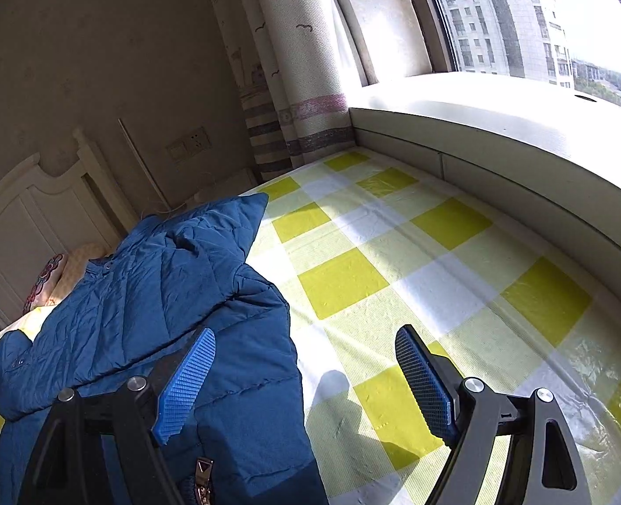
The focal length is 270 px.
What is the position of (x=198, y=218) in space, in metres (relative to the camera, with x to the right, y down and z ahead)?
(-0.131, -0.040, 0.299)

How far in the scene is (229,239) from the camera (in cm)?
25.2

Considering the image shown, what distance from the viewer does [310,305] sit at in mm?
200

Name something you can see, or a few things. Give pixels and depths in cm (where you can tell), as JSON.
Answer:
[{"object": "yellow-and-white checked sheet", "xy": [412, 285], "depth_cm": 18.1}, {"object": "jacket", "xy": [162, 303], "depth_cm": 19.8}, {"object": "window ledge", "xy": [500, 136]}]

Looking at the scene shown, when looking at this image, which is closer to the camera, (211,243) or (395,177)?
(211,243)

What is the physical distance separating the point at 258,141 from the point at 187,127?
1.292 ft

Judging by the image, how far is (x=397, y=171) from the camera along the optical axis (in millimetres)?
320

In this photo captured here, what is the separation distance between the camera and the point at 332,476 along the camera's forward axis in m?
0.101

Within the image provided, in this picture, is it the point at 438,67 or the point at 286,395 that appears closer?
the point at 286,395

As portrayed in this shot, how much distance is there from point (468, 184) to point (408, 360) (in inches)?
8.56

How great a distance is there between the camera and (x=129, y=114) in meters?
0.800

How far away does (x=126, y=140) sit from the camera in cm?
84.5

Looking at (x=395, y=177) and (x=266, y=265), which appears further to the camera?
(x=395, y=177)

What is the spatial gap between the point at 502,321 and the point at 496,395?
9.4 cm

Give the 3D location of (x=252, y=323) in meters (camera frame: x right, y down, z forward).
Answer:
(-0.037, 0.045, 0.166)

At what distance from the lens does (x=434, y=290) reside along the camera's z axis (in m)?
0.171

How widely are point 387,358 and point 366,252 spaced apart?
0.100 metres

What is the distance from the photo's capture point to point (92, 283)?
345mm
